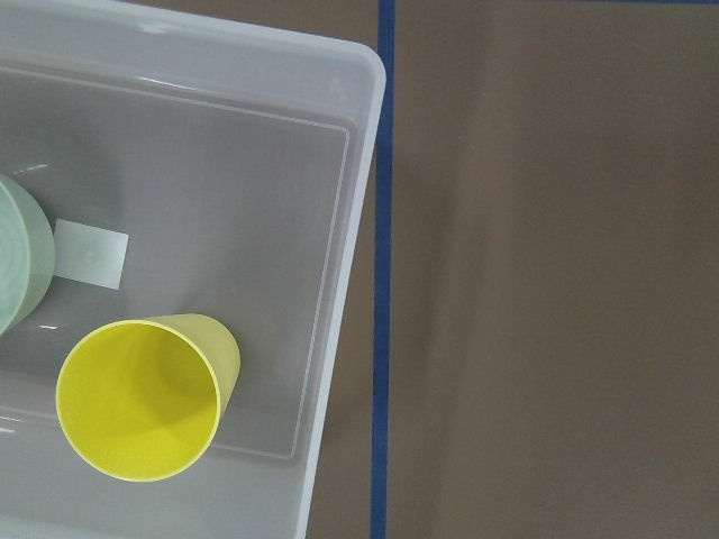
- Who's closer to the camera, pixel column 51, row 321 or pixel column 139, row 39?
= pixel column 139, row 39
